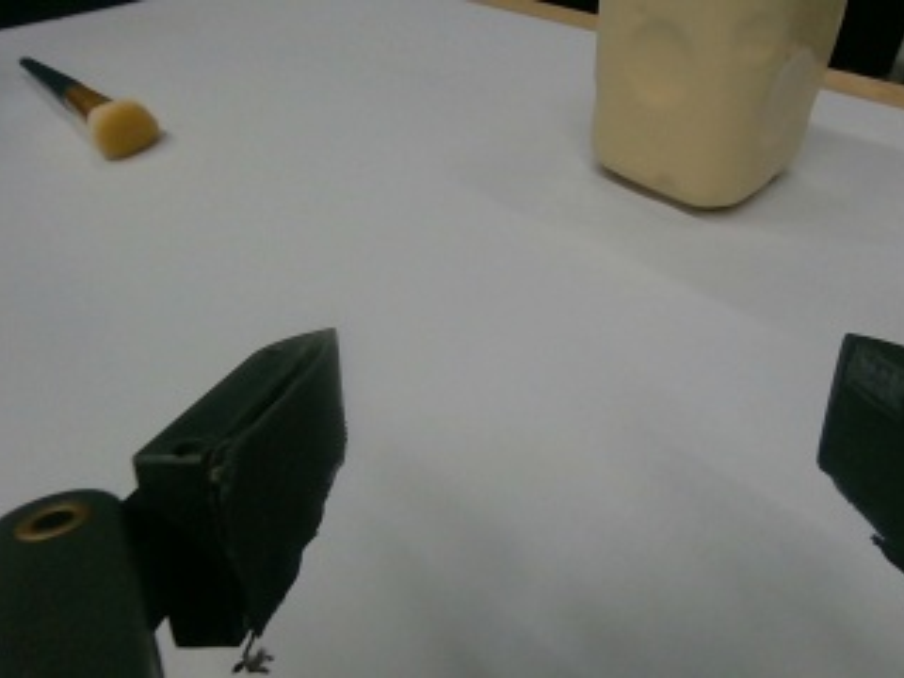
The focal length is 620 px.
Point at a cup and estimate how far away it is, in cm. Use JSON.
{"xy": [713, 88], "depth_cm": 23.5}
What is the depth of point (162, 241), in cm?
26.8
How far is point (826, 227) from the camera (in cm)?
27.0
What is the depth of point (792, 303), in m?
0.23
